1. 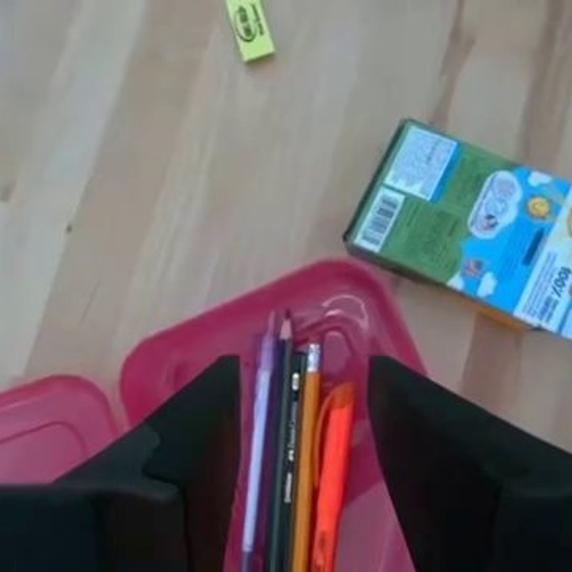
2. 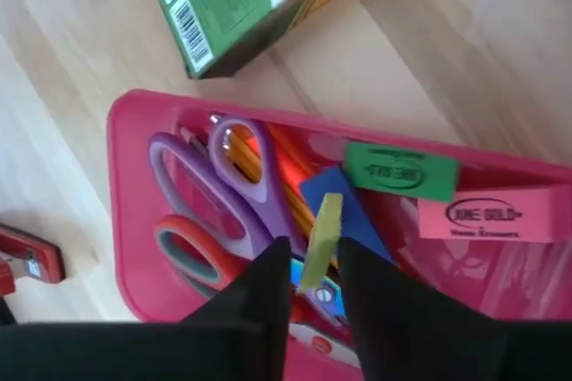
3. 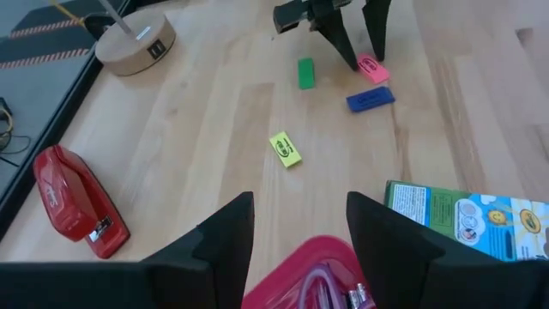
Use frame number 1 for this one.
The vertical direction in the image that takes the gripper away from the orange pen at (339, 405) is up.
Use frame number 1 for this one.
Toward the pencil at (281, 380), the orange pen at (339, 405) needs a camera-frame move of 28 mm left, 12 mm up and 2 mm forward.
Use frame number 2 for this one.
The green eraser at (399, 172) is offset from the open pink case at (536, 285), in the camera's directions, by 50 mm left, 44 mm up and 8 mm forward.
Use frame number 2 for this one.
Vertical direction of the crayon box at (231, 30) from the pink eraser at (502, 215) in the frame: up
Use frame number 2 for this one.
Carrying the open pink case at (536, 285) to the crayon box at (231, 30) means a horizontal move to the left in the frame.
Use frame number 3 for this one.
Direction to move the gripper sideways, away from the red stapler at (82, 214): right.
